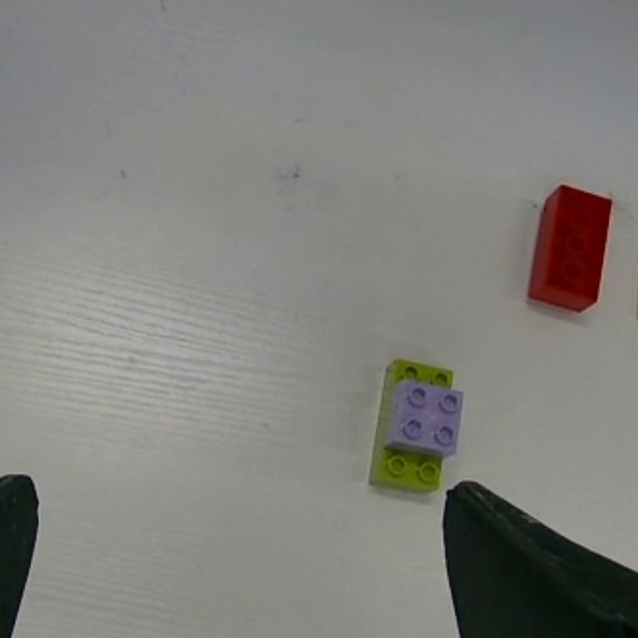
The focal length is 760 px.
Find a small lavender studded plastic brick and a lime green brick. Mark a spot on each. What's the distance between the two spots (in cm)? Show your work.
Small lavender studded plastic brick: at (426, 421), depth: about 36.5 cm
Lime green brick: at (396, 469), depth: about 37.8 cm
Difference in the image plane: about 2.7 cm
Depth difference = 37.8 - 36.5 = 1.3 cm
Distance = sqrt(difference in the image plane^2 + depth difference^2) = sqrt(2.7^2 + 1.3^2) = 3.0 cm
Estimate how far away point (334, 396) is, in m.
0.398
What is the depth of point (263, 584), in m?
0.373
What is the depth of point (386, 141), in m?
0.434
